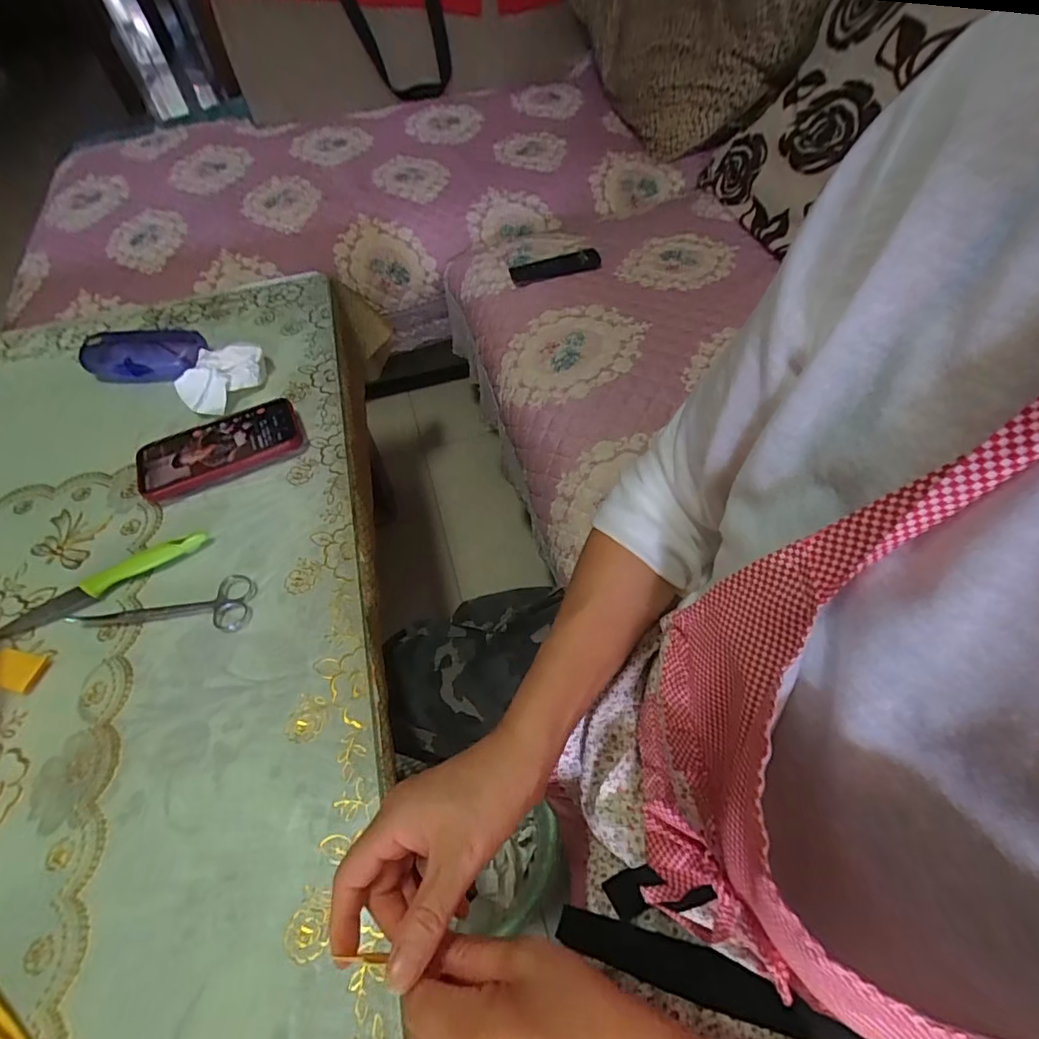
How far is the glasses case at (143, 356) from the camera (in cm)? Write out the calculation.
Edge pixels: (80, 348), (206, 348)
Physical size parallel to the image plane ≈ 15.8 cm
Size in pixels = 206 − 80 = 126 px
Focal length ≈ 530 px
Depth = focal length × physical size / size in pixels = 530 × 15.8 / 126 = 66.5 cm
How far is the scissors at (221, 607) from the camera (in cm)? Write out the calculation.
Edge pixels: (70, 622), (250, 578)
Physical size parallel to the image plane ≈ 16.7 cm
Size in pixels = √((250 − 70)² + (622 − 578)²) = 185 px
Depth = focal length × physical size / size in pixels = 530 × 16.7 / 185 = 47.8 cm
